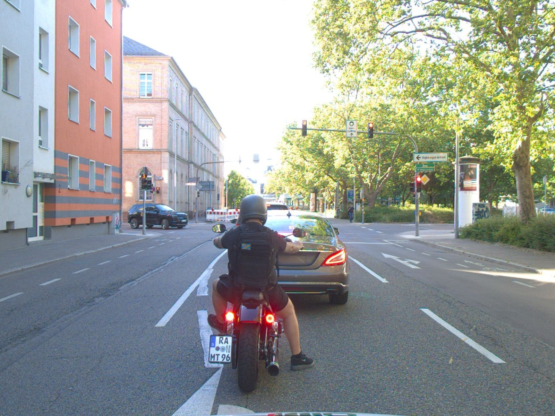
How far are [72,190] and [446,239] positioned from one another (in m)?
16.6

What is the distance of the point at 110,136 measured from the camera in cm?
2954

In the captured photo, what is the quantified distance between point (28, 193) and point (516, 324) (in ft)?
55.1

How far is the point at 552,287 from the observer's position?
1132 cm

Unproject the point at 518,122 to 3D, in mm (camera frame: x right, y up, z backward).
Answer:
(8354, 2816, -19321)

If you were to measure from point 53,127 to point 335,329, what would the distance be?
17.8m

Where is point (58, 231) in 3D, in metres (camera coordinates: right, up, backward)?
(-8.80, -0.91, -22.55)

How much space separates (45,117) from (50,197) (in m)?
2.96

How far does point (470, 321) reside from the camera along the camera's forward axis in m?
7.67

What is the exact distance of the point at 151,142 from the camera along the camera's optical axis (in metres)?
48.9

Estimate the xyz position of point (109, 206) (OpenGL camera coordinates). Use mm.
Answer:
(-8680, 71, -29000)

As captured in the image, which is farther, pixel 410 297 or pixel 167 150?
pixel 167 150

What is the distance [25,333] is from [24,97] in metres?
14.2

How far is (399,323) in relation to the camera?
7433 mm

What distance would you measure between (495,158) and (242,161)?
107 ft

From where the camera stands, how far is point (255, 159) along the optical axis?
51.9 meters

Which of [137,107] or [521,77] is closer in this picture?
[521,77]

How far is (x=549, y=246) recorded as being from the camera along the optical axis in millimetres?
18055

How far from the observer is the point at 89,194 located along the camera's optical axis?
2589 cm

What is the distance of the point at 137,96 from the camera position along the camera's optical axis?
48.2 m

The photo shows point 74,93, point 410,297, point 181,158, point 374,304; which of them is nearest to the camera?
point 374,304

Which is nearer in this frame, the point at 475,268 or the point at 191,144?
the point at 475,268

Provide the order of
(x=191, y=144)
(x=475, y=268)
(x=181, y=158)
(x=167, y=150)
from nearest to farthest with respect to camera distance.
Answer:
(x=475, y=268), (x=167, y=150), (x=181, y=158), (x=191, y=144)
